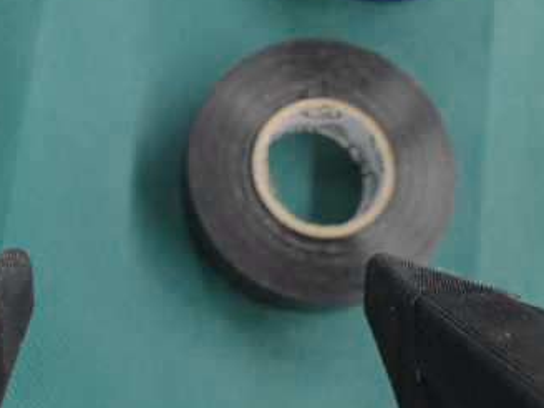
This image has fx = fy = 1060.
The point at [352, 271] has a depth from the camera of 0.268 m.
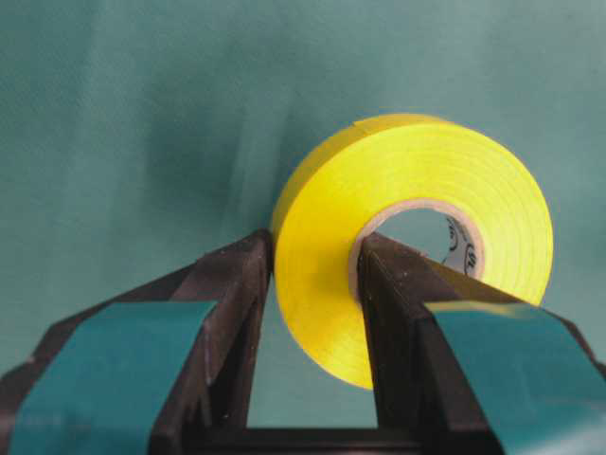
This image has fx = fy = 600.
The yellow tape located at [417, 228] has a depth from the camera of 0.230 m.
